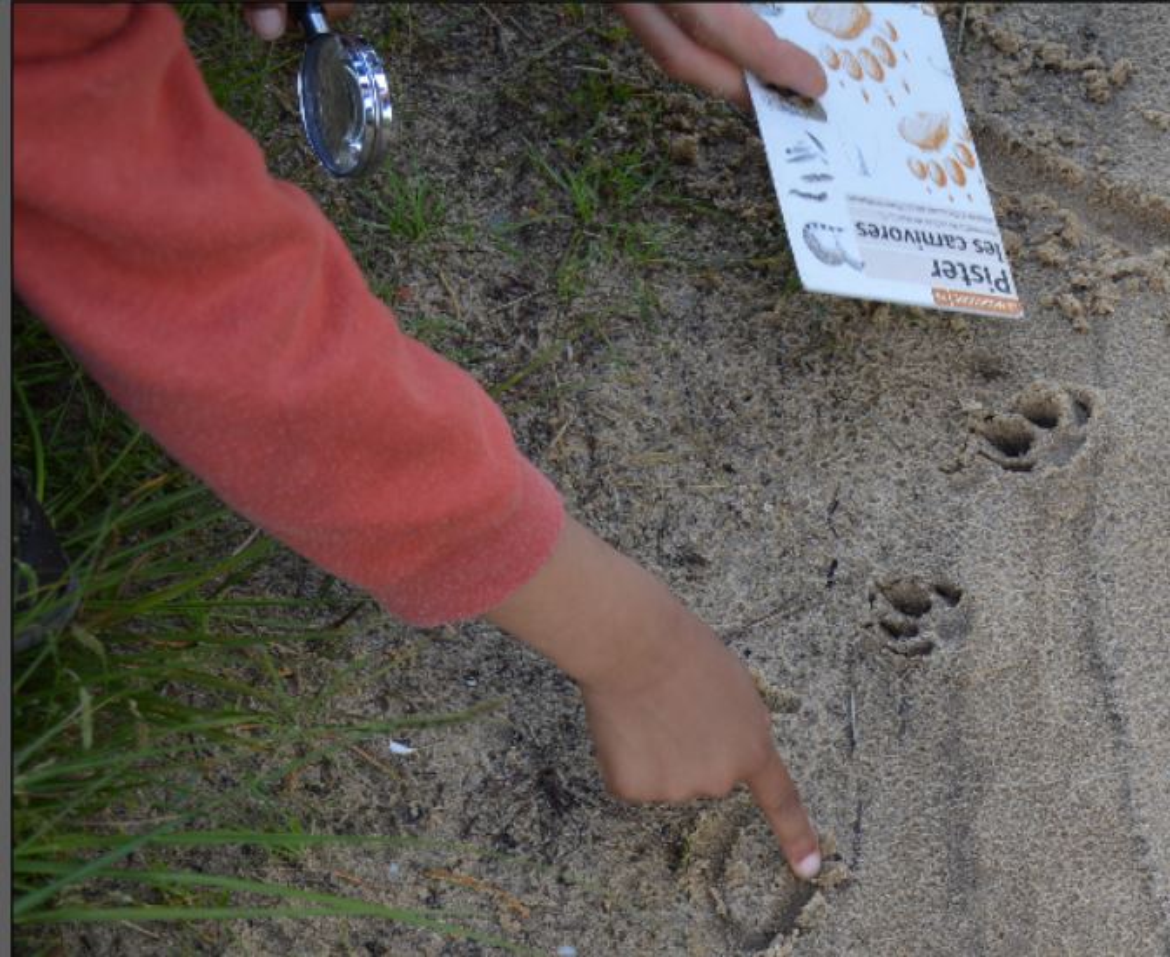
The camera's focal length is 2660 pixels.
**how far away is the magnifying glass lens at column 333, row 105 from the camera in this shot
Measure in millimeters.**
Depth: 1163 millimeters.

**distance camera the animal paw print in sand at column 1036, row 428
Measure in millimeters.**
Close to 1192 millimeters.

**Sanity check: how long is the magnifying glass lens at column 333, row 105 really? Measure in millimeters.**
Roughly 61 millimeters at its longest.

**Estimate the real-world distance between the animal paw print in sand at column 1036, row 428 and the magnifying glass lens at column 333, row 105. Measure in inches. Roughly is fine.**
It comes to 14 inches.

